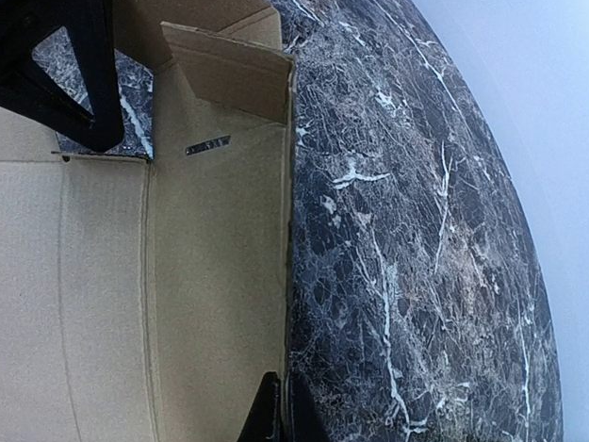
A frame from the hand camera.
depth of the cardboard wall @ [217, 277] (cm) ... 13.2
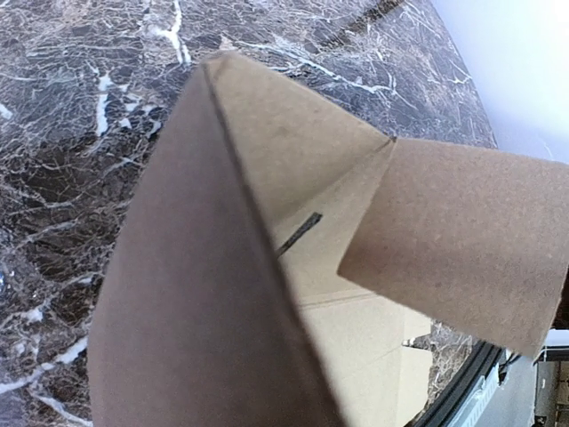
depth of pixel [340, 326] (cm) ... 17.1
